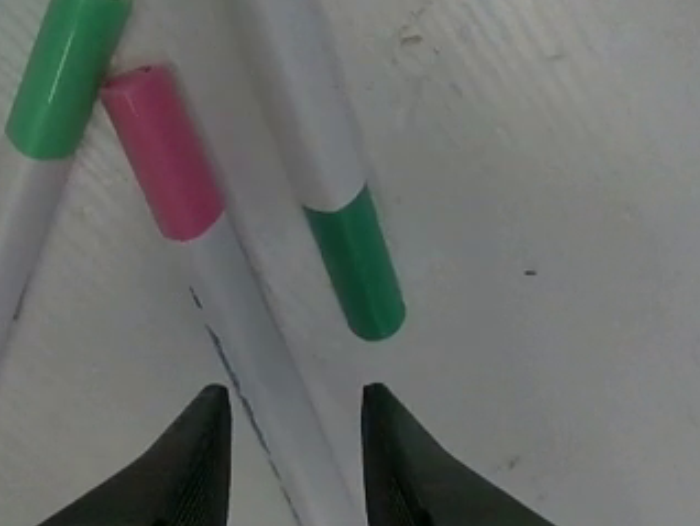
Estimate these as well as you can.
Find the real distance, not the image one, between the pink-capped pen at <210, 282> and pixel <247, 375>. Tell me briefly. ~0.023 m
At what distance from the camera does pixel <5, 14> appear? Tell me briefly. Around 0.145 m.
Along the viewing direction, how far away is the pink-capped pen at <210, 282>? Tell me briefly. About 0.171 m.
